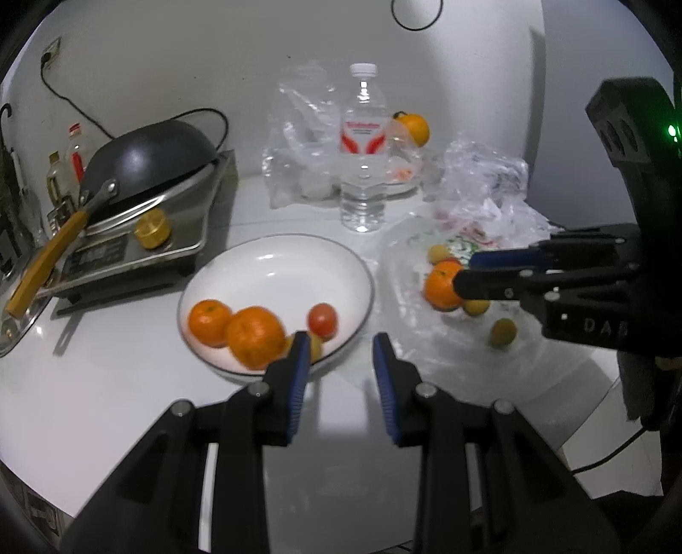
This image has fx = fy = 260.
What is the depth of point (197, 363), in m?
0.194
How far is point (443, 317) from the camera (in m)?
0.231
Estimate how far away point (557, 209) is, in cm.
49.8
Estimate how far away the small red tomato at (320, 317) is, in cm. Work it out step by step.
Actual span: about 2.6 cm
Edges: (310, 310), (337, 330)
Span in the image = sqrt((337 - 310)^2 + (330 - 310)^2) = 34 px
Depth = focal length * actual span / span in the image = 260 * 2.6 / 34 = 19.9 cm
